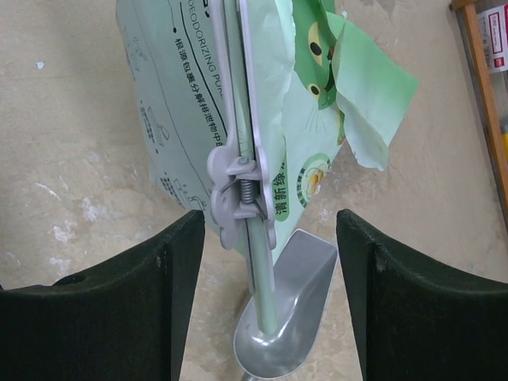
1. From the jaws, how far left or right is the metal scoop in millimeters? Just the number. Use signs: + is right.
+34
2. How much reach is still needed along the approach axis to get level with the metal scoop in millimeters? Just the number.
62
